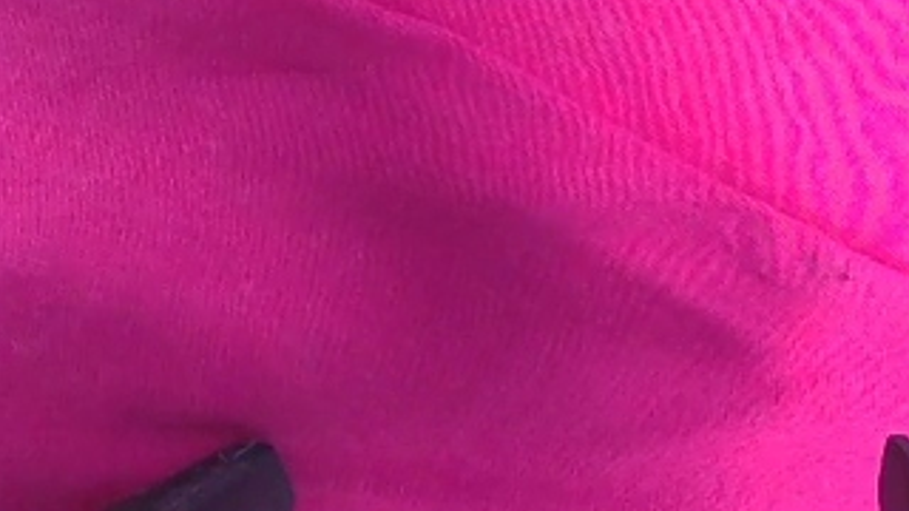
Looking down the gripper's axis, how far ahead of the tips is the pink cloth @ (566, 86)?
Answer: 3.5cm
